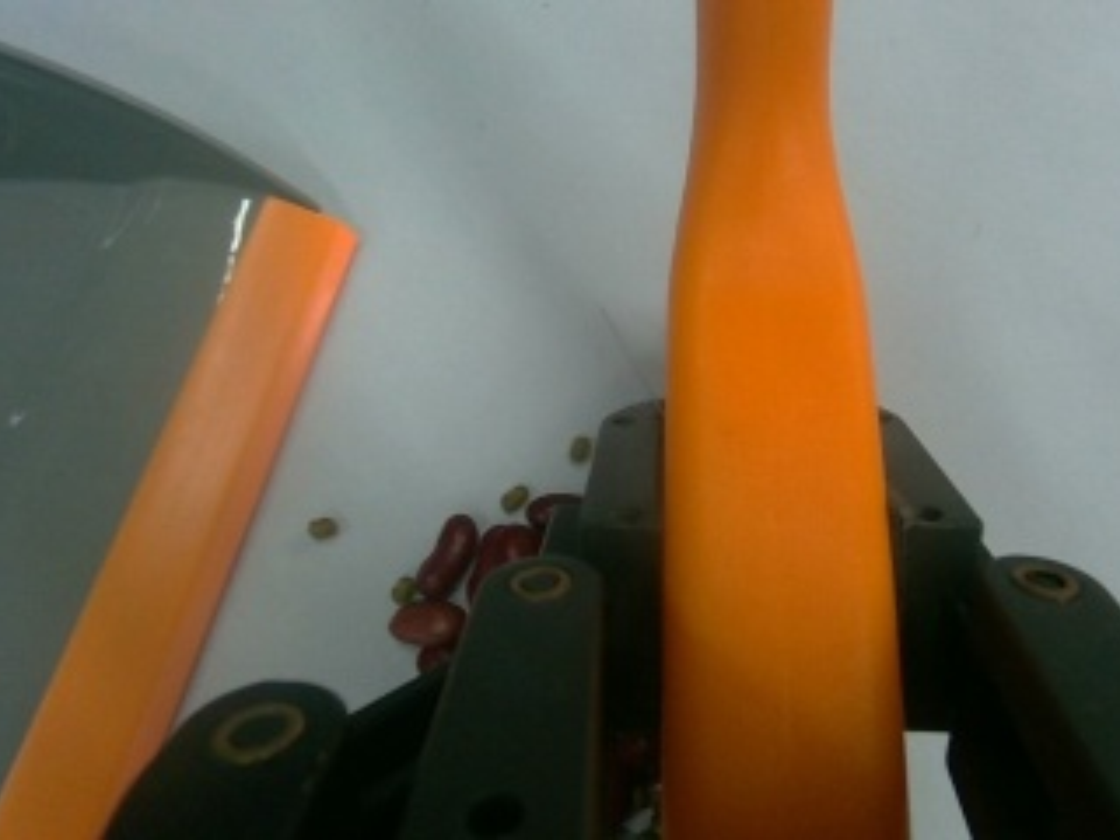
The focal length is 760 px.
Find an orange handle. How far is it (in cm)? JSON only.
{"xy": [785, 761], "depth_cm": 6.8}
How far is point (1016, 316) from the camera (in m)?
0.159
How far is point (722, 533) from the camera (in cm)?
7.7
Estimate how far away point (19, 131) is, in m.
0.141
